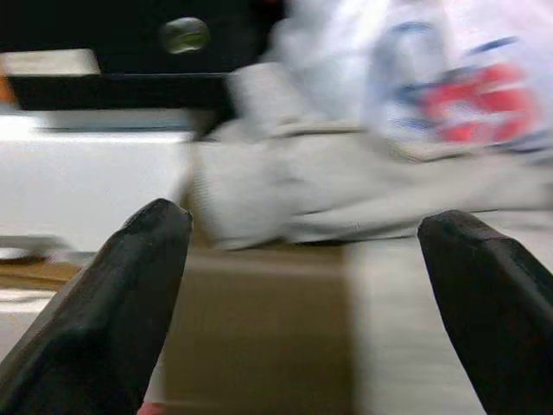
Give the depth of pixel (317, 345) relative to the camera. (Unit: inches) 9.4 in
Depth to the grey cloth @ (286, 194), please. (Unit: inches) 8.1 in
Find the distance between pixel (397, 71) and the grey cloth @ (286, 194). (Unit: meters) 0.159 m
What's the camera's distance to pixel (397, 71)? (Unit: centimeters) 28.5 cm
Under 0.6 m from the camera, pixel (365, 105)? yes
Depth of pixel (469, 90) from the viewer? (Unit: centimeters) 27.2 cm
